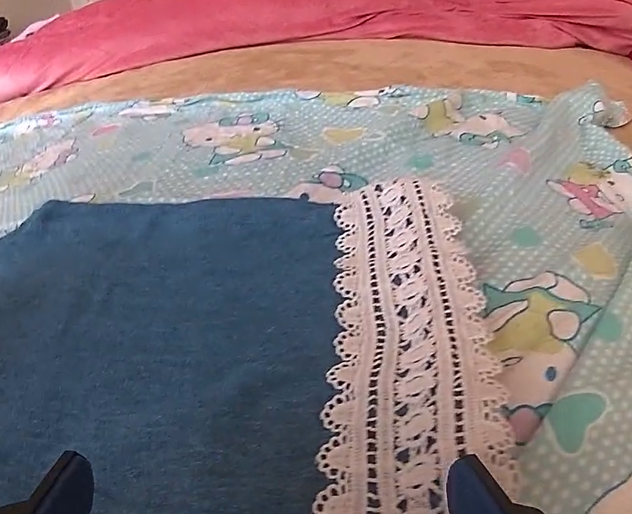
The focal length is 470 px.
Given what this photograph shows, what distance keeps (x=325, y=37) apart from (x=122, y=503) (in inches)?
31.55

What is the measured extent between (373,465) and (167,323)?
0.125m

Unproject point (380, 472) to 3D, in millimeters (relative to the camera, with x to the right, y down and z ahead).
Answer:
(23, 73, 145)

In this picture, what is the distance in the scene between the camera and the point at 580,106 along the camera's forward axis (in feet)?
1.302

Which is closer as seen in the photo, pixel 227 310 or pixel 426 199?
pixel 227 310

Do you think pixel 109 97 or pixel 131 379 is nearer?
pixel 131 379

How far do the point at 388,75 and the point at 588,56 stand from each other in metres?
0.507

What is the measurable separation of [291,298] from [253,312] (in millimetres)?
20

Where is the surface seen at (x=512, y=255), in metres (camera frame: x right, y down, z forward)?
(0.115, -0.004, 0.254)

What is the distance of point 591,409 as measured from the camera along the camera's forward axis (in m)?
0.162

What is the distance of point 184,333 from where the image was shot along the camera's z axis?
0.214 meters

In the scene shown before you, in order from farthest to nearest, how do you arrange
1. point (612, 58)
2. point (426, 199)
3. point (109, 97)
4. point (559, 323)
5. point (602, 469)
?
1. point (612, 58)
2. point (109, 97)
3. point (426, 199)
4. point (559, 323)
5. point (602, 469)

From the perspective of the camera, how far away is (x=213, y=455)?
162 millimetres

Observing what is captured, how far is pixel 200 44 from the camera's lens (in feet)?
2.514

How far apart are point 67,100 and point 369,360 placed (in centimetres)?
71.6

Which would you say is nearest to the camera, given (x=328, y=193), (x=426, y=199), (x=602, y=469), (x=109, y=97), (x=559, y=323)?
(x=602, y=469)

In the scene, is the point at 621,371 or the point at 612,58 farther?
the point at 612,58

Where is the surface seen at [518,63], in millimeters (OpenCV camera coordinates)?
(323, -317, 644)

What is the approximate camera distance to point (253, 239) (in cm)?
27.0

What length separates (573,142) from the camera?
36.9cm

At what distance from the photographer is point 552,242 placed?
26.4 cm

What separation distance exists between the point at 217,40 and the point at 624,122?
0.660 meters

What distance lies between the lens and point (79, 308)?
233mm
